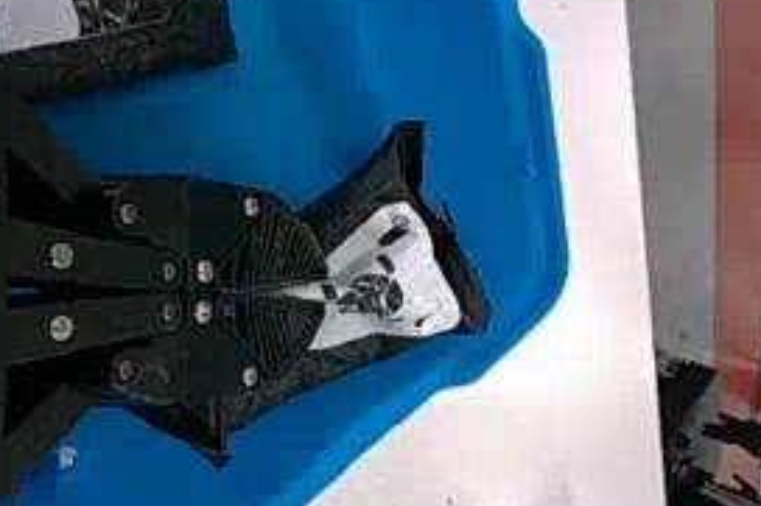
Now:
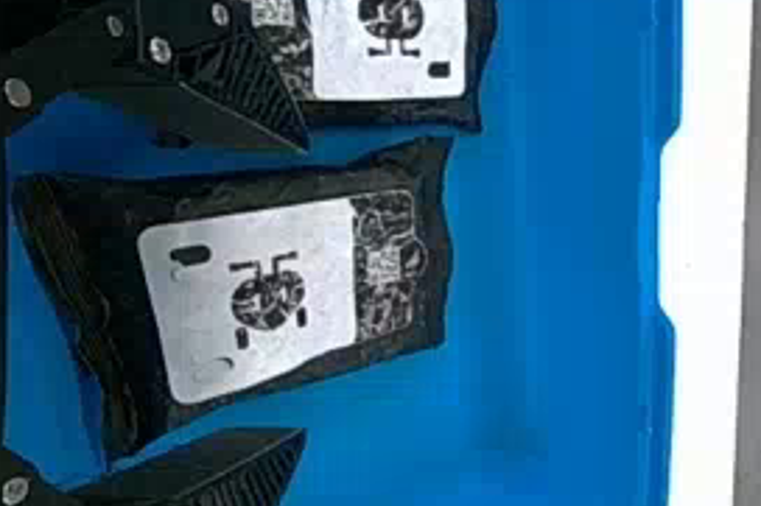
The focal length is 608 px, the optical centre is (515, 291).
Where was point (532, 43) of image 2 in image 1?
out of view
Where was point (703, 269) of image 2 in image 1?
[580, 11]
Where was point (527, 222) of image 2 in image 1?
out of view
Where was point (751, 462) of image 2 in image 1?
[670, 263]
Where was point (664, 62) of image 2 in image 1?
out of view
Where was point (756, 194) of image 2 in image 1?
out of view
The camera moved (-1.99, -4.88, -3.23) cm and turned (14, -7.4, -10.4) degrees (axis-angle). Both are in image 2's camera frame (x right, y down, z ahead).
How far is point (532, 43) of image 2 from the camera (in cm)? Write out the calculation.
In image 1: out of view, so can't triangulate
Estimated depth ≈ 27.0 cm
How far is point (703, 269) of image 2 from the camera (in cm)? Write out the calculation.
In image 1: (580, 11)
Lens distortion: small
Without the rotation = (580, 11) rotated by (-14, 7.4, 10.4) degrees = (688, 192)
Disparity in y = 192 − 269 = -77 px
Pixels from centre = 192 − 291 = -99 px
Depth = (focal length × move down − pixels from centre × move ahead) ÷ disparity = (608 × (-4.88) − (-99) × (-3.23)) ÷ (-77) = (-2967.04 − 319.77) ÷ (-77) = -3286.81 ÷ (-77) = 42.7 cm
